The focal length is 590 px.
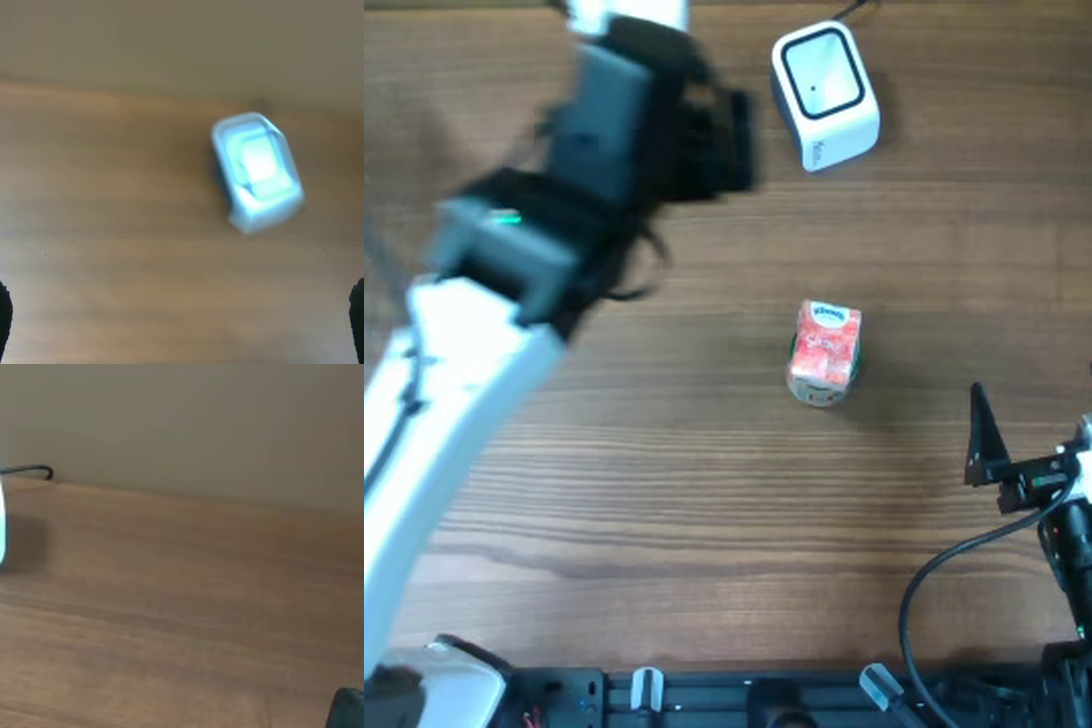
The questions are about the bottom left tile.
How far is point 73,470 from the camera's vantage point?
62.3cm

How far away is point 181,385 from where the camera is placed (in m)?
0.580

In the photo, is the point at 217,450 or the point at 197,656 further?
the point at 217,450

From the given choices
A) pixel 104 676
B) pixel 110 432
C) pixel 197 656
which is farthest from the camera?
pixel 110 432

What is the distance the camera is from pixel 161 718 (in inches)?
14.03

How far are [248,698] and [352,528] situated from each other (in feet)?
0.925

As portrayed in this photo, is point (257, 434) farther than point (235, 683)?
Yes

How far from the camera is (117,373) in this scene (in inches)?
22.54

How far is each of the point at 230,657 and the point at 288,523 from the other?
22.7 centimetres

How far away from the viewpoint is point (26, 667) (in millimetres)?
371

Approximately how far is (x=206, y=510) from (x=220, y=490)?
1.51 inches

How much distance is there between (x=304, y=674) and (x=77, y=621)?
152 mm

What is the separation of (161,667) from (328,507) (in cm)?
31.9

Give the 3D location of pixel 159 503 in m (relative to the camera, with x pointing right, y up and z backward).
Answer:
(-0.025, 0.043, -0.608)

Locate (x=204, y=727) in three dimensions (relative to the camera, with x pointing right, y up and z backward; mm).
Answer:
(11, -103, -358)

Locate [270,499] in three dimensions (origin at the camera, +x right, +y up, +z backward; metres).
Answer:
(0.086, 0.049, -0.642)

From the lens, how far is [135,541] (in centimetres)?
53.4

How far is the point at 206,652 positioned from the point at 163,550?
135mm

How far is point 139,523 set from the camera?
566 mm

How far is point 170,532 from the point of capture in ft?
1.827

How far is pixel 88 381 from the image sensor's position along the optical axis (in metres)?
0.575

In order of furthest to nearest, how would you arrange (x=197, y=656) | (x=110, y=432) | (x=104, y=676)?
(x=110, y=432) → (x=197, y=656) → (x=104, y=676)

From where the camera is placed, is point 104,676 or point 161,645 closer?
point 104,676
